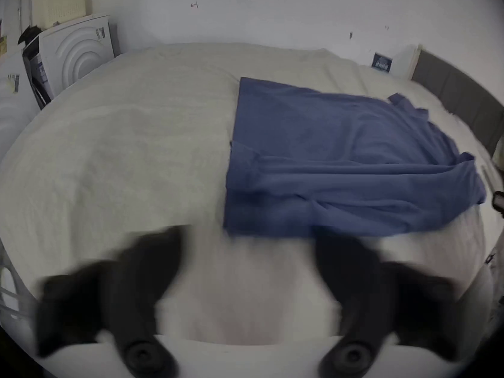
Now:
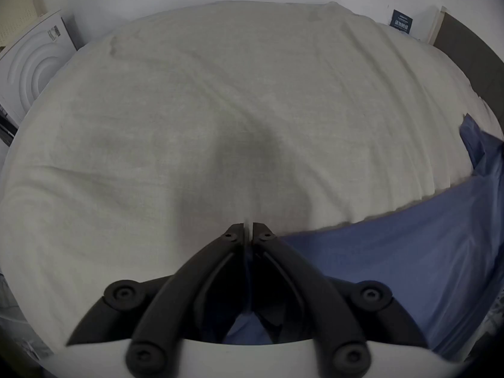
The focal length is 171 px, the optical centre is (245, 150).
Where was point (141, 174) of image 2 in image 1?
[208, 105]
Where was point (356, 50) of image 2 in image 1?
[326, 77]
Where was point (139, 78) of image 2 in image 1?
[197, 75]
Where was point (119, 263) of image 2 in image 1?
[189, 133]
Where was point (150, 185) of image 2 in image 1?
[213, 108]
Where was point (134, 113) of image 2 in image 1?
[199, 87]
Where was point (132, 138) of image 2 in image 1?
[200, 95]
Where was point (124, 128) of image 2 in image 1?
[194, 91]
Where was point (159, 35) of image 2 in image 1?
[201, 57]
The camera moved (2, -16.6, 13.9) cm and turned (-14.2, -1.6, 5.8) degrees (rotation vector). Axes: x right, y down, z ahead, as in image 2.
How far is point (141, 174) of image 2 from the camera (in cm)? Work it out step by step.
Match in image 1: (208, 105)
Lens distortion: too large to triangulate
Depth ≈ 13.1 cm
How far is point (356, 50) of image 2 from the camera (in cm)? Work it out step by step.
Match in image 1: (326, 77)
Lens distortion: too large to triangulate
Depth ≈ 24.7 cm
